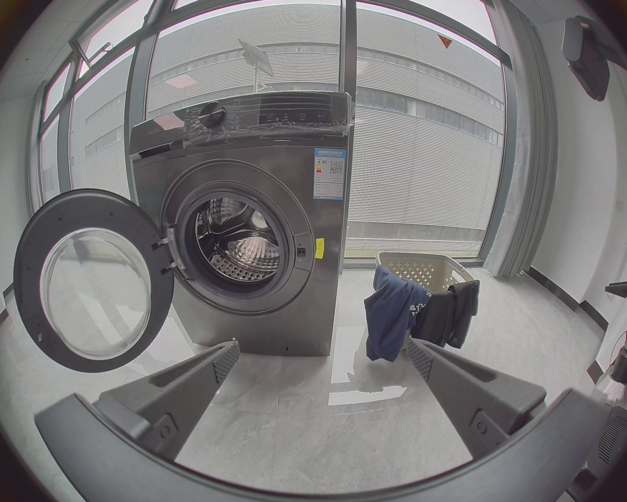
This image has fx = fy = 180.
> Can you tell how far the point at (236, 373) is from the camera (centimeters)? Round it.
57 cm
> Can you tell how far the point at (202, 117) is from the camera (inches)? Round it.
12 in
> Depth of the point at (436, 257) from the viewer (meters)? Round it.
0.73 m
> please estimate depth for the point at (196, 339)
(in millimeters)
634 mm
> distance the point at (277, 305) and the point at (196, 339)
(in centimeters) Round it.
45 cm
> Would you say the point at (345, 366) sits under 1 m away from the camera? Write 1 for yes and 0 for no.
1
